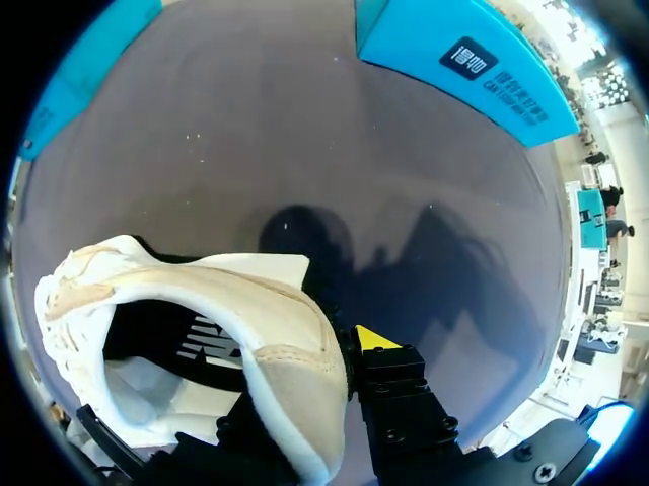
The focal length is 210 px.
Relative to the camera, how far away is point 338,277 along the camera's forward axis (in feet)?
0.54

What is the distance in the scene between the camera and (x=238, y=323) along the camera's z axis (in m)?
0.07

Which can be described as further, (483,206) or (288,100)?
(483,206)

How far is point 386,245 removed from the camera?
0.574 ft

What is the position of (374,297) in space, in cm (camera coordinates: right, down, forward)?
(3.0, 4.0, 17.3)

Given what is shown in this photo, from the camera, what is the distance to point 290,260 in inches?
4.68

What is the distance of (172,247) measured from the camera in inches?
5.19

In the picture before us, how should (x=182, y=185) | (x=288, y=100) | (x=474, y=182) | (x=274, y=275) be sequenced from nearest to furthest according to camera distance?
(x=274, y=275) → (x=182, y=185) → (x=288, y=100) → (x=474, y=182)

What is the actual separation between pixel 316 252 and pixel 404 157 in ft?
0.39

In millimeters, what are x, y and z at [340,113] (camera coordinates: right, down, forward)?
(1, -122, 165)

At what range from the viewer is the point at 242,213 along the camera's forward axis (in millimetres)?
147

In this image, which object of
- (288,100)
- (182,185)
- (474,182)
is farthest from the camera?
(474,182)

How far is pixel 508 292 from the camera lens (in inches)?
8.86

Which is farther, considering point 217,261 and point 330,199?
point 330,199

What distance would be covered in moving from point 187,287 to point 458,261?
0.739 feet

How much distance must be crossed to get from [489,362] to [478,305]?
0.12 meters

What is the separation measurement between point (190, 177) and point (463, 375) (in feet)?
1.20

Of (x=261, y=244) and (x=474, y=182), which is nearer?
(x=261, y=244)

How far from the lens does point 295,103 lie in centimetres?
15.5

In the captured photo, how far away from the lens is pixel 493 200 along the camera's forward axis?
0.21 metres

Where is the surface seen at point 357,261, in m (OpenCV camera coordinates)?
(0.015, 0.010, 0.169)

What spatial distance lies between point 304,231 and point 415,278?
10.5 cm

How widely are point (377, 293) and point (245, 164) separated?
0.491ft
